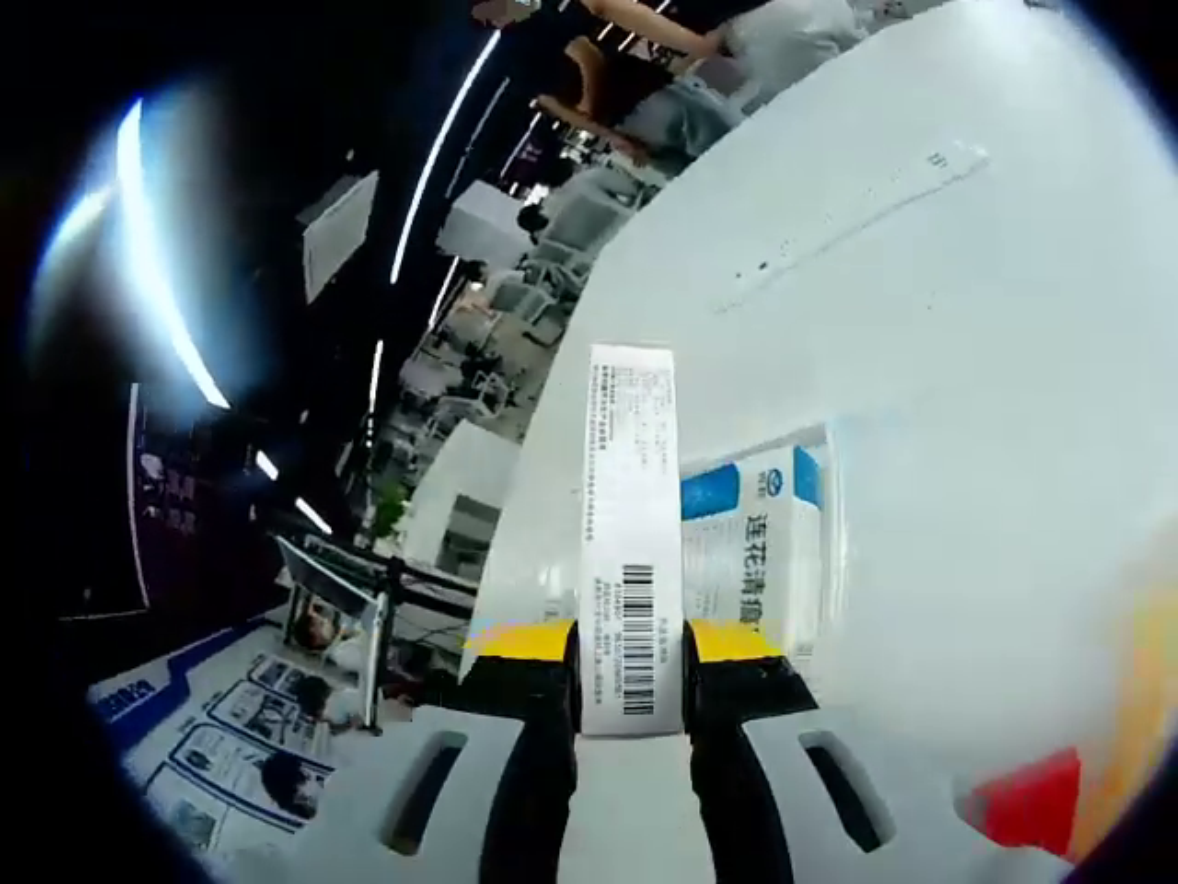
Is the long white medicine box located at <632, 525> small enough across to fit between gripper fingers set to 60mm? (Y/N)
Y
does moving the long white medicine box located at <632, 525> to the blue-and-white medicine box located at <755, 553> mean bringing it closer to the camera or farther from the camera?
Farther
